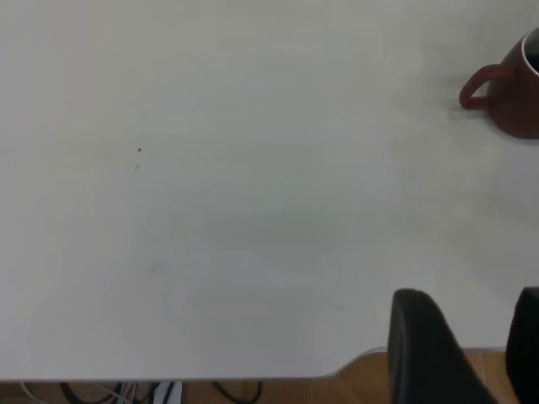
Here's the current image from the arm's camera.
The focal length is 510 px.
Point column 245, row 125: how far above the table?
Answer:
0 mm
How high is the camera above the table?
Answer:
480 mm
